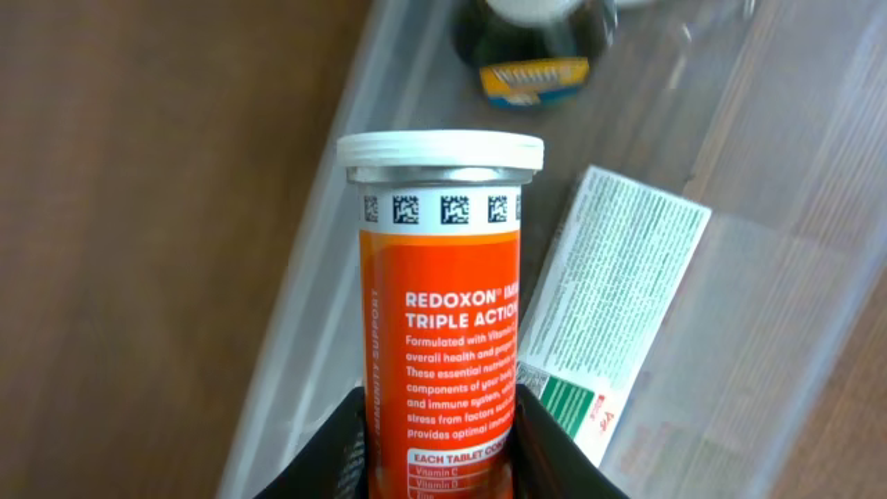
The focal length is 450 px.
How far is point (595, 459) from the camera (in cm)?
19.0
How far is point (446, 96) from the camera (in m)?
0.21
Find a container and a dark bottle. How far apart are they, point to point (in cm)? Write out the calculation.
Container: at (438, 179), depth ~ 6.7 cm
Dark bottle: at (531, 42), depth ~ 13.2 cm
Gap in the image plane ~ 5.7 cm
Depth gap = 13.2 - 6.7 = 6.5 cm
Distance = sqrt(gap in the image plane**2 + depth gap**2) = sqrt(5.7**2 + 6.5**2) = 8.6 cm
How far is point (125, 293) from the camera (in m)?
0.25
